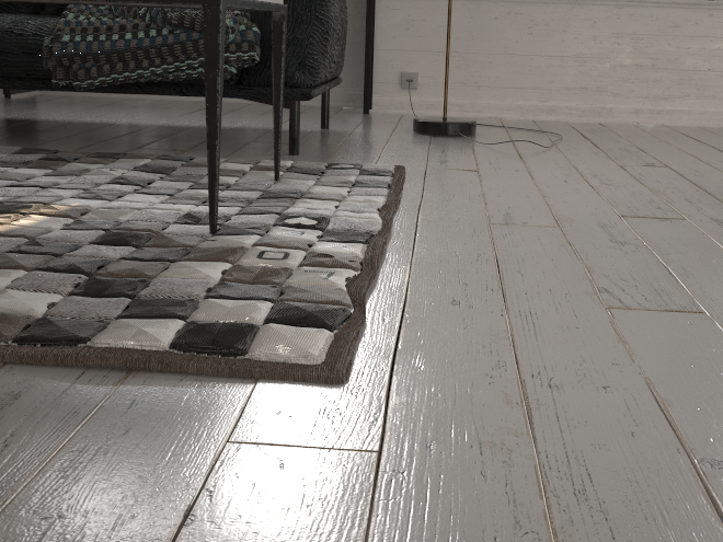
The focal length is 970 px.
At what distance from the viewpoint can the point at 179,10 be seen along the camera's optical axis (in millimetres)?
3196

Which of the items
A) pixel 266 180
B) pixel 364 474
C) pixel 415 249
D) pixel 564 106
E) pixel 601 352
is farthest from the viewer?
pixel 564 106

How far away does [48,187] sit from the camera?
232 centimetres

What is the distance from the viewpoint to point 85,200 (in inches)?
84.5

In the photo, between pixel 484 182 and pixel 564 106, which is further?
pixel 564 106

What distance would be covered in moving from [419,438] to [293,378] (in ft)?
0.71

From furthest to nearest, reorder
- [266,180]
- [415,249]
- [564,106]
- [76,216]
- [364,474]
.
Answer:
[564,106] > [266,180] > [76,216] > [415,249] > [364,474]

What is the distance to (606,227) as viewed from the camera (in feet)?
7.01

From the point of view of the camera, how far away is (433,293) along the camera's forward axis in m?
1.57

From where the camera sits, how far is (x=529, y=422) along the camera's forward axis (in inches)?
42.7

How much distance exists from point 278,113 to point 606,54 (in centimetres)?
255

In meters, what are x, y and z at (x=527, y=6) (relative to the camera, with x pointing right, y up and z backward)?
(0.79, 1.26, -4.51)

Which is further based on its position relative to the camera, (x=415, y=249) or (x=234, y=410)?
(x=415, y=249)

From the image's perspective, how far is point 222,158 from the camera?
9.45 ft

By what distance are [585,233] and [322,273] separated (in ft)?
2.44

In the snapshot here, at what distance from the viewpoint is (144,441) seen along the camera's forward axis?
1.01 meters

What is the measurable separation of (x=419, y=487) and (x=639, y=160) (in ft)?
8.47

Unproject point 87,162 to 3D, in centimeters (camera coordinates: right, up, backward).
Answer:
(-77, 30, -273)

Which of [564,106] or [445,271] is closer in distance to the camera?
[445,271]

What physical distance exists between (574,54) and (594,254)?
9.54 feet

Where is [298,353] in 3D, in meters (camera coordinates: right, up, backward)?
(-0.08, -0.10, -1.22)

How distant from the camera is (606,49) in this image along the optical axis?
4.52 metres

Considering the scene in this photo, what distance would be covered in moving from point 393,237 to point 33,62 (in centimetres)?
165
